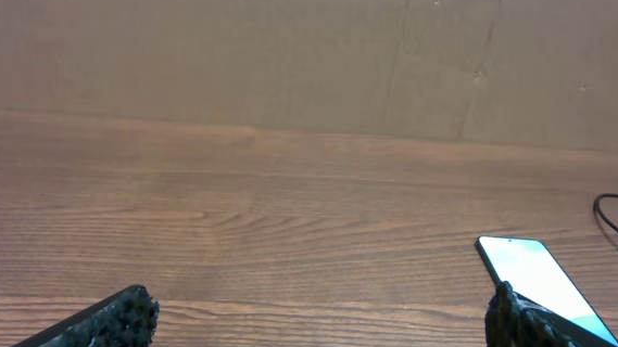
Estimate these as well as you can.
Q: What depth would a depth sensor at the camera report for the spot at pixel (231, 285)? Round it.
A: Around 0.31 m.
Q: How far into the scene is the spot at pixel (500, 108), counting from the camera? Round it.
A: 0.61 m from the camera.
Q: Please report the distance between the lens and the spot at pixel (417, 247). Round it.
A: Estimated at 0.37 m.
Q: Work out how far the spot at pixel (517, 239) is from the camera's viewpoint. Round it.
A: Estimated at 0.39 m.
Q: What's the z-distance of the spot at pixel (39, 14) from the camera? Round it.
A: I'd say 0.54 m.
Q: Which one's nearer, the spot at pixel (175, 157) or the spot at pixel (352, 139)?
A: The spot at pixel (175, 157) is closest.
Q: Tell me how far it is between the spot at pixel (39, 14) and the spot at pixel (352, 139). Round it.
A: About 0.51 m, straight-line.
